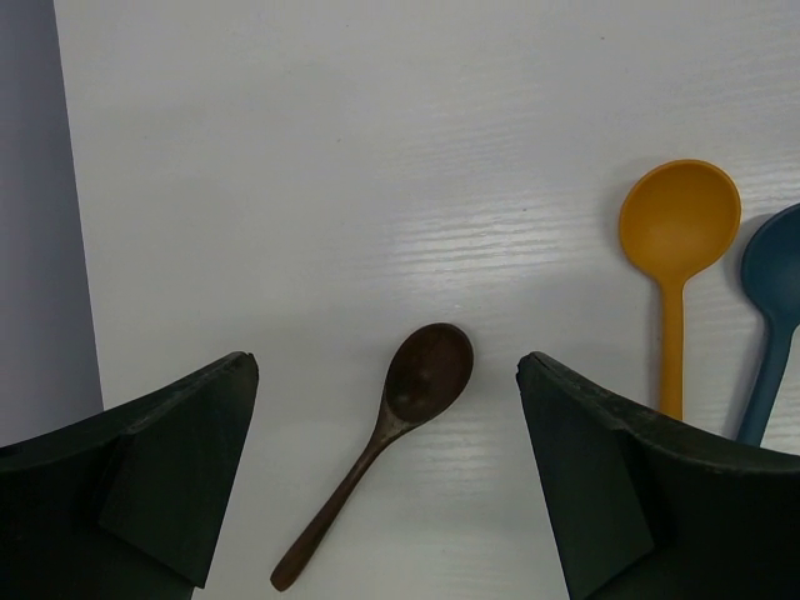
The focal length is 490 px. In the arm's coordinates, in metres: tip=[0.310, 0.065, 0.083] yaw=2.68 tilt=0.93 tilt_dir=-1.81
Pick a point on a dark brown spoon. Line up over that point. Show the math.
Dark brown spoon: pixel (429, 374)
Going straight down, the gripper lands at: (427, 347)
Offset right in the image ≈ 0.001 m
Offset up in the image ≈ -0.012 m
Image right, in the arm's axes = (cos(yaw), sin(yaw)) = (cos(2.68), sin(2.68)) = (-0.895, 0.445)
Image up, in the arm's axes = (-sin(yaw), cos(yaw)) = (-0.445, -0.895)
Move = offset right × image right + offset up × image up = 0.001 × (-0.895, 0.445) + (-0.012) × (-0.445, -0.895) = (0.004, 0.011) m
New position = tip + move = (0.310, 0.065) + (0.004, 0.011) = (0.314, 0.076) m
Distance to move = √(0.004² + 0.011²) = 0.012 m
Already lined up (within 0.02 m)? 0.012 < 0.02, so yes
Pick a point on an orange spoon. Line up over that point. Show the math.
Orange spoon: pixel (681, 211)
Going straight down, the gripper lands at: (427, 347)
Offset right in the image ≈ 0.097 m
Offset up in the image ≈ 0.052 m
Image right, in the arm's axes = (cos(yaw), sin(yaw)) = (cos(2.68), sin(2.68)) = (-0.895, 0.445)
Image up, in the arm's axes = (-sin(yaw), cos(yaw)) = (-0.445, -0.895)
Move = offset right × image right + offset up × image up = 0.097 × (-0.895, 0.445) + 0.052 × (-0.445, -0.895) = (-0.110, -0.003) m
New position = tip + move = (0.310, 0.065) + (-0.110, -0.003) = (0.200, 0.062) m
Distance to move = √((-0.110)² + (-0.003)²) = 0.110 m
Already lined up (within 0.02 m)? 0.110 ≥ 0.02, so no
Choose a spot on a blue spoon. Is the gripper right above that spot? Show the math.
Blue spoon: pixel (770, 259)
Going straight down, the gripper lands at: (427, 347)
Offset right in the image ≈ 0.126 m
Offset up in the image ≈ 0.032 m
Image right, in the arm's axes = (cos(yaw), sin(yaw)) = (cos(2.68), sin(2.68)) = (-0.895, 0.445)
Image up, in the arm's axes = (-sin(yaw), cos(yaw)) = (-0.445, -0.895)
Move = offset right × image right + offset up × image up = 0.126 × (-0.895, 0.445) + 0.032 × (-0.445, -0.895) = (-0.127, 0.027) m
New position = tip + move = (0.310, 0.065) + (-0.127, 0.027) = (0.183, 0.092) m
Distance to move = √((-0.127)² + 0.027²) = 0.130 m
Lined up (within 0.02 m)? 0.130 ≥ 0.02, so no
